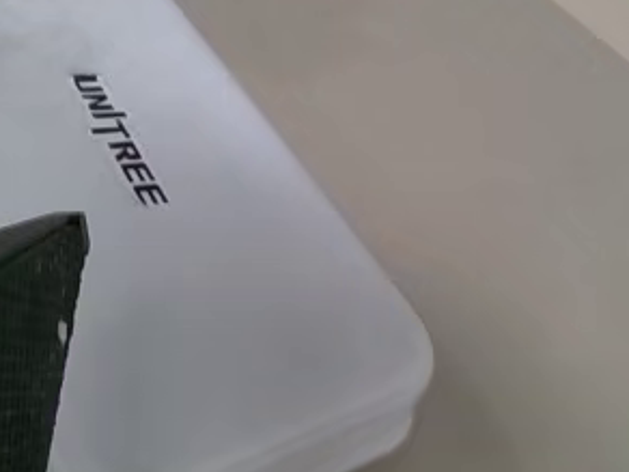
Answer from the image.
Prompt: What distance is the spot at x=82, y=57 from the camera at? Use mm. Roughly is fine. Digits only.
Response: 232

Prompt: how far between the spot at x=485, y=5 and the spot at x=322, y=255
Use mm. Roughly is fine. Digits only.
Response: 180

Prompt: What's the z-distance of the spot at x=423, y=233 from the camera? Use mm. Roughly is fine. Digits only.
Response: 231

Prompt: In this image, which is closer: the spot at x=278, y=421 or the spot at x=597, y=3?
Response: spot at x=278, y=421

